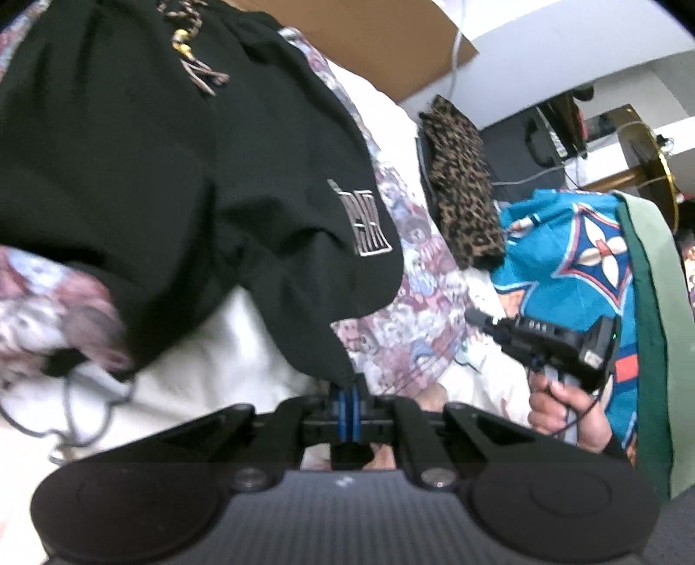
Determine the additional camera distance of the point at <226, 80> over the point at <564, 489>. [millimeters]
189 millimeters
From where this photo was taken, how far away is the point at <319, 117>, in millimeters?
343 millimeters
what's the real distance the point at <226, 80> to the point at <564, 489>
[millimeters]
353 millimeters
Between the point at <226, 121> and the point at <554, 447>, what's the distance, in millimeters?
302 millimeters
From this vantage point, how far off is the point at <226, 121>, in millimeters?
232 millimeters
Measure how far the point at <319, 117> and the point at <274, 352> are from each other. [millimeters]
284 millimeters
